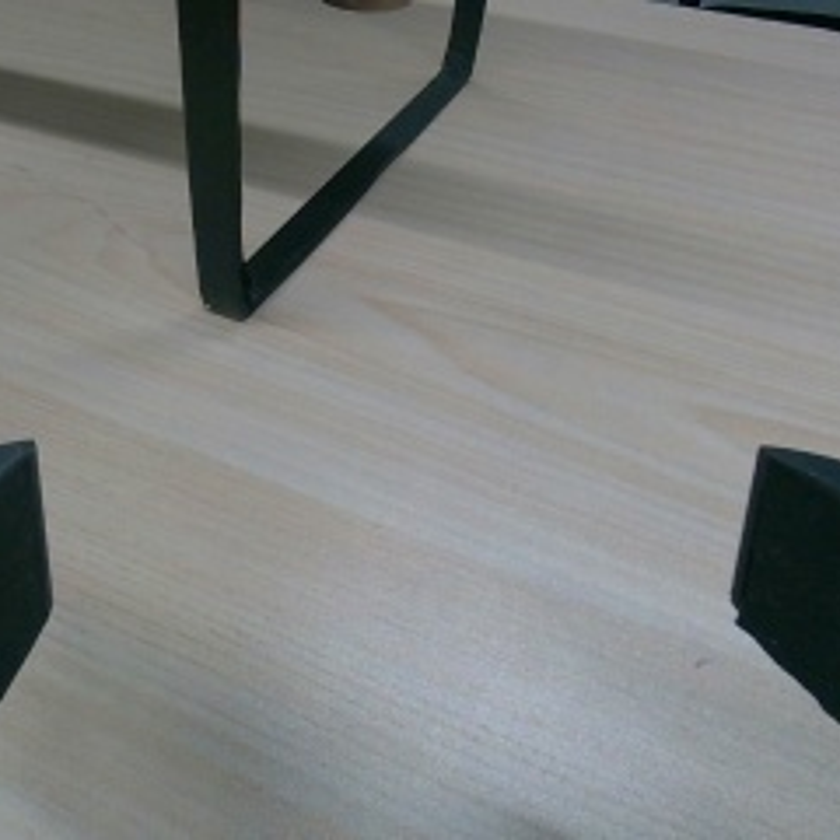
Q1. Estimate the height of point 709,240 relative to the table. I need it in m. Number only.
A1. 0.000

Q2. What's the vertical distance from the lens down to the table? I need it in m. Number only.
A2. 0.082

